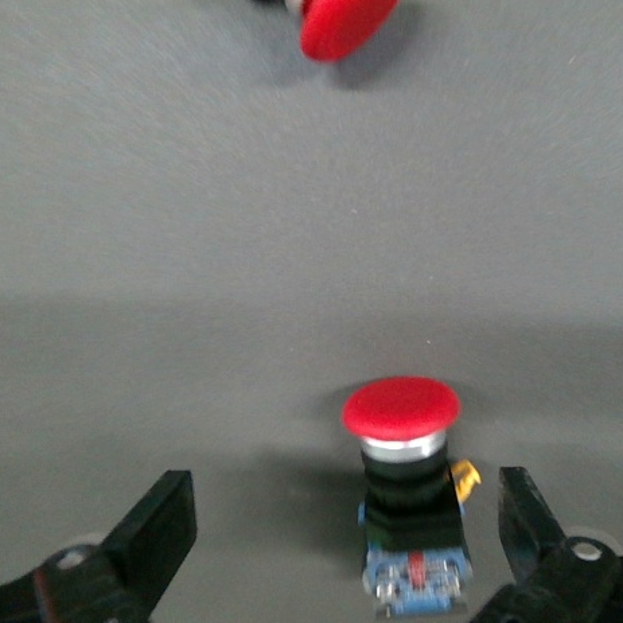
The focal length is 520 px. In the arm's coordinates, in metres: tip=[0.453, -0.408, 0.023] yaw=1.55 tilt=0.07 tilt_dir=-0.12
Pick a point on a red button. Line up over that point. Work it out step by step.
Red button: at (402, 478)
Spot straight below the gripper: (353, 465)
Offset right in the image ≈ 0.018 m
Offset up in the image ≈ 0.004 m
Image right, in the arm's axes = (cos(yaw), sin(yaw)) = (cos(1.55), sin(1.55)) = (0.021, 1.000)
Image up, in the arm's axes = (-sin(yaw), cos(yaw)) = (-1.000, 0.021)
Move = offset right × image right + offset up × image up = 0.018 × (0.021, 1.000) + 0.004 × (-1.000, 0.021) = (-0.004, 0.018) m
New position = tip + move = (0.453, -0.408) + (-0.004, 0.018) = (0.449, -0.390) m
Length of the move = √((-0.004)² + 0.018²) = 0.018 m
Lined up before the move (within 0.02 m)? 0.018 < 0.02, so yes
